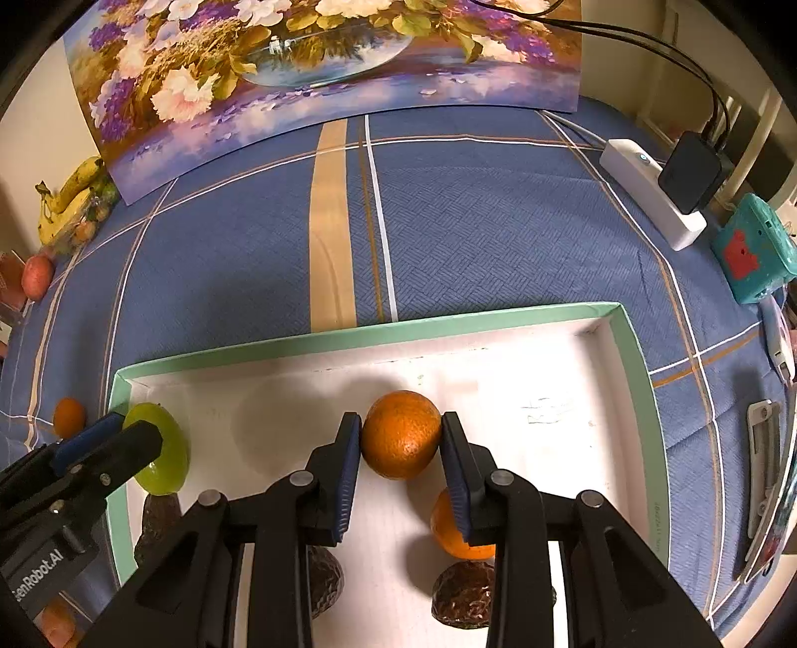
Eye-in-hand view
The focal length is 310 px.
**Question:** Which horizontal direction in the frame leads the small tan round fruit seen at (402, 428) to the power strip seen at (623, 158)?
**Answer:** right

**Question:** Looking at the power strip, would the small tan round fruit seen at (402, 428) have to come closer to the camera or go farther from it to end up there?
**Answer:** farther

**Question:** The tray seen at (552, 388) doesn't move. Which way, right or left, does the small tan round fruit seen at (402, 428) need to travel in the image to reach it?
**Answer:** right

